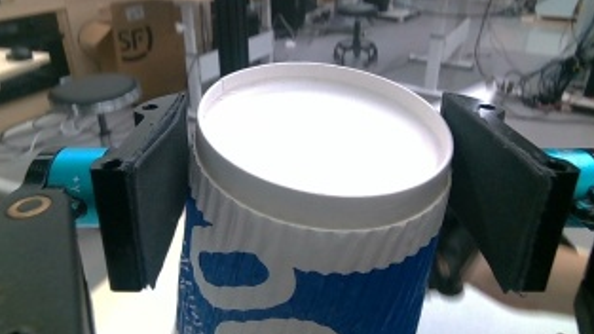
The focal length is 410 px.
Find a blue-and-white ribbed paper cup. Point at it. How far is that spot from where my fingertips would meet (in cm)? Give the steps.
Where the fingertips would meet: at (312, 144), depth ≈ 11.4 cm
Blue-and-white ribbed paper cup: at (323, 152), depth ≈ 8.6 cm
Forward = object depth - fingertip depth = 8.6 - 11.4 = -2.8 cm
Right of the fingertips ≈ 0.0 cm
Down from the fingertips ≈ 0.0 cm
Distance = √(forward² + right² + down²) = √((-2.8)² + 0.0² + 0.0²) = 2.8 cm
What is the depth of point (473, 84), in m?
2.86
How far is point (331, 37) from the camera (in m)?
3.97
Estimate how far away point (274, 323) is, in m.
0.08
